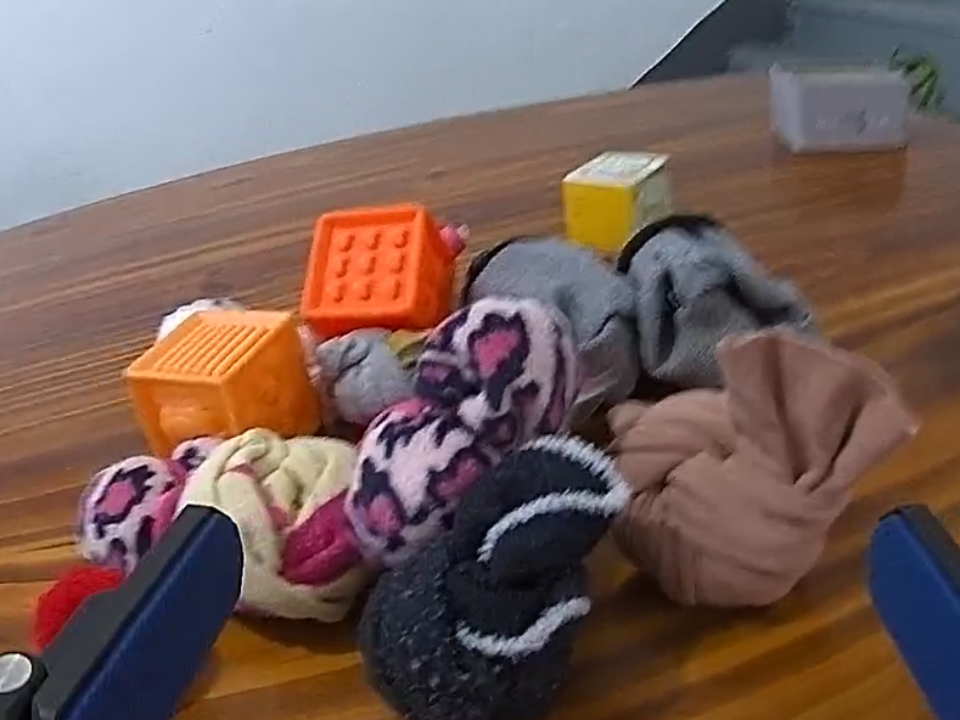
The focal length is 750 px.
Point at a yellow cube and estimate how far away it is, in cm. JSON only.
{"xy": [616, 202], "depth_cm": 41.2}
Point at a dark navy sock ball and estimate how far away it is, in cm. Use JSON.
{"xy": [488, 614], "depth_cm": 15.5}
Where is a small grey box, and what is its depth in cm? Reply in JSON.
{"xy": [837, 105], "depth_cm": 56.4}
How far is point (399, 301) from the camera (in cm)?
30.6
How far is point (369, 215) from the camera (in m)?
0.325
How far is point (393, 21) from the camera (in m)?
1.798
